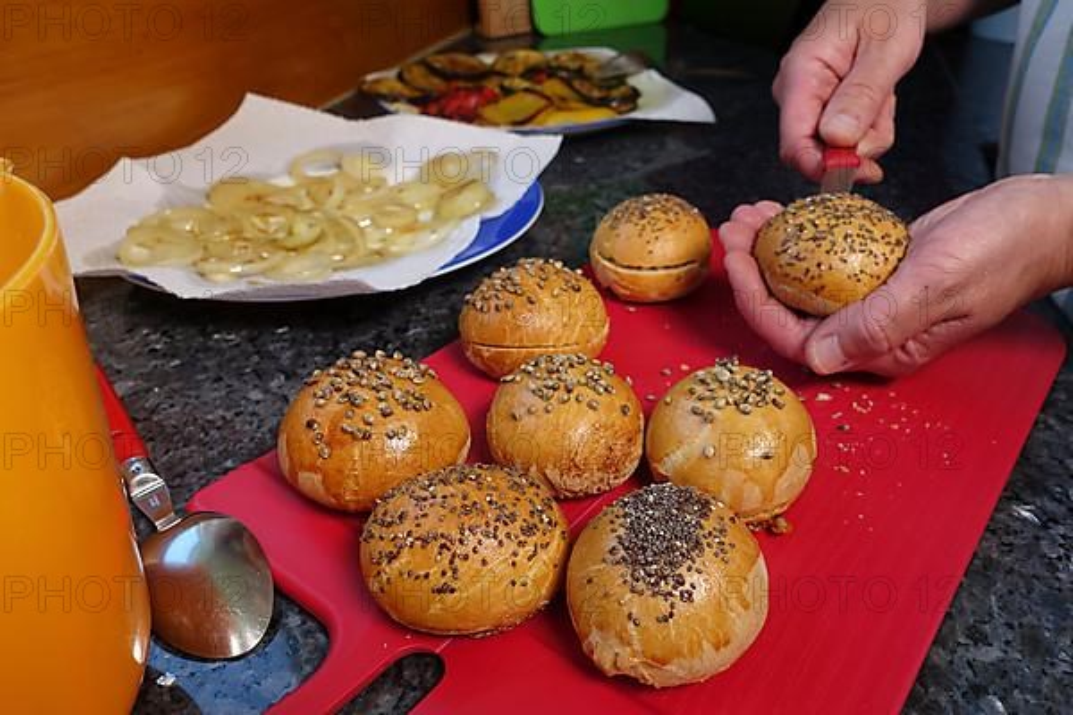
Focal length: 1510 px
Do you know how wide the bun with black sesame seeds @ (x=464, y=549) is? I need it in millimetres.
80 mm
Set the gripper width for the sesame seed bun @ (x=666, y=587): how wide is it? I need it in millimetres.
75 mm
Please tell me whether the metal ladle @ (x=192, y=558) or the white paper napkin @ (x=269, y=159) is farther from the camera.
The white paper napkin
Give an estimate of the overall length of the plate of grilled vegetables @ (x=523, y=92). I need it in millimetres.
210 mm
